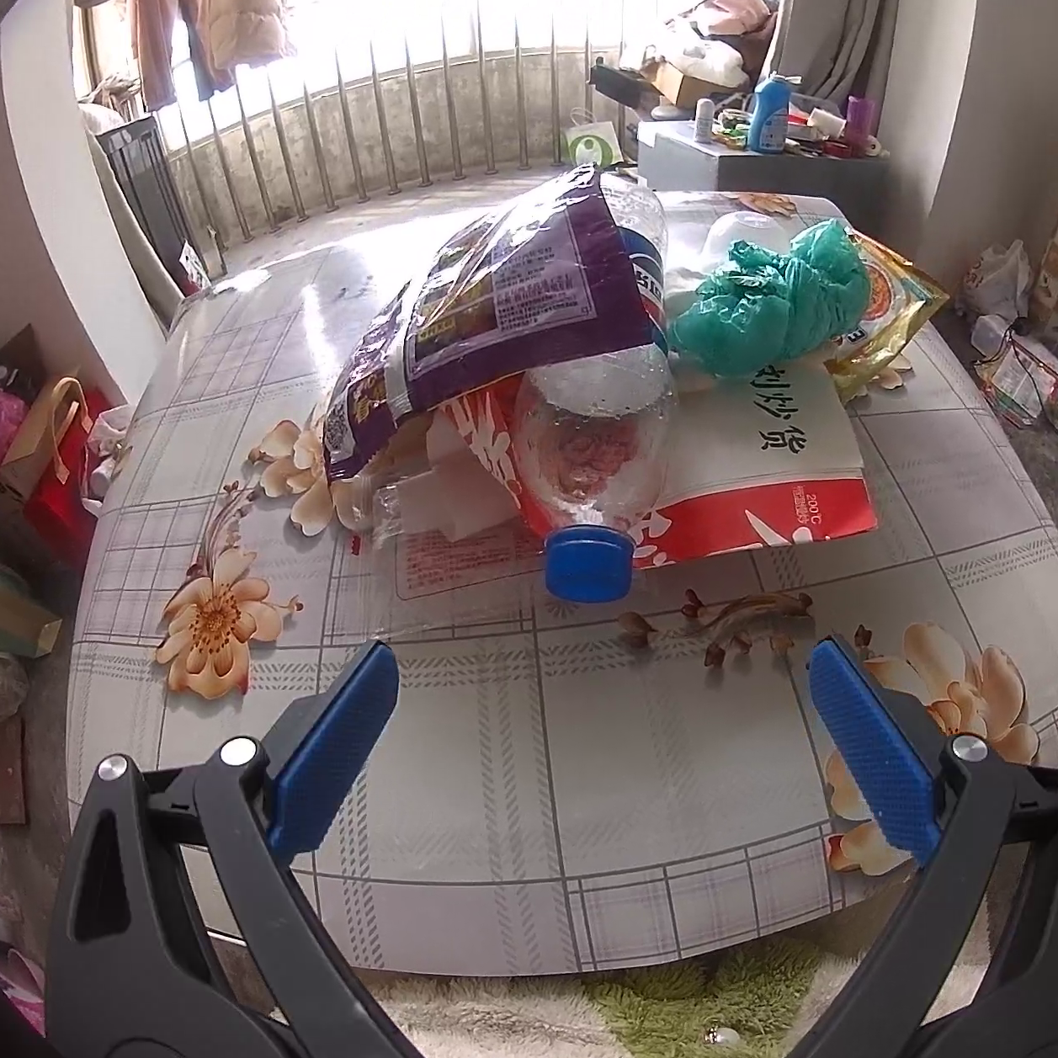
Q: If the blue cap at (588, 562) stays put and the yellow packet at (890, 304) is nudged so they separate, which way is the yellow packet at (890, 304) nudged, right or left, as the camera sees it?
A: Right.
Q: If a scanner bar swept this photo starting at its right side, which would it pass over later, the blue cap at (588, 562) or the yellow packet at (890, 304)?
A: The blue cap.
